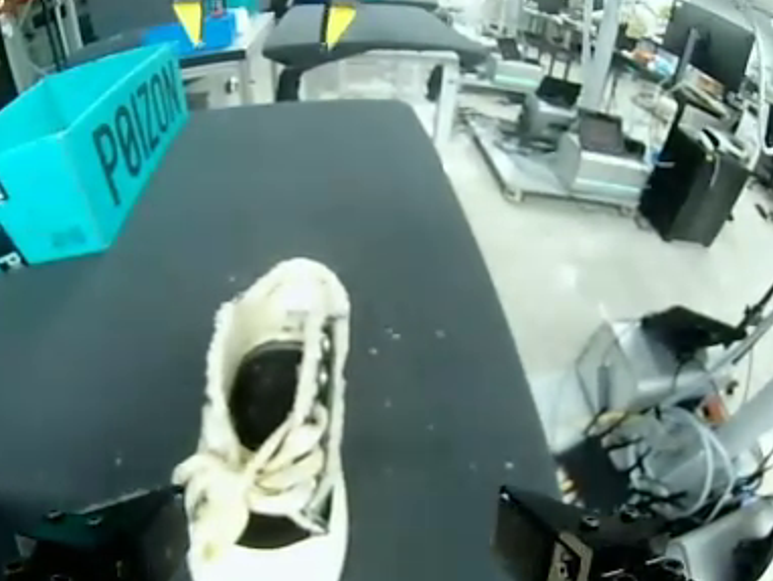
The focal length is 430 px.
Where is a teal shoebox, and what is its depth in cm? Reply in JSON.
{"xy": [41, 187], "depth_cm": 34.5}
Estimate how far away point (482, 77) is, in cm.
257.5
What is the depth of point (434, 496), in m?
0.271
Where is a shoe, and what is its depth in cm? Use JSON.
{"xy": [262, 480], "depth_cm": 20.1}
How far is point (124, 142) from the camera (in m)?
0.445
